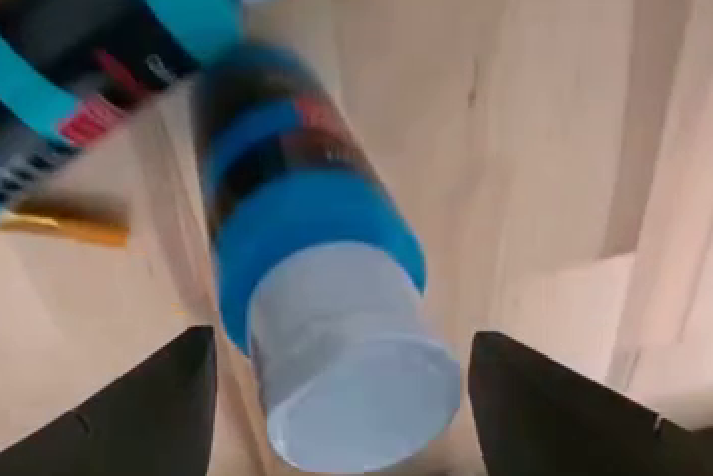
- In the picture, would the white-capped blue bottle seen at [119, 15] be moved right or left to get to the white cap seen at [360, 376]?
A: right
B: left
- A
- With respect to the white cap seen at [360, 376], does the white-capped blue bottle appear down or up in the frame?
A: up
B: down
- A
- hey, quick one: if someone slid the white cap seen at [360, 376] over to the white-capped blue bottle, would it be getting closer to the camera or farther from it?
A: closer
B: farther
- B
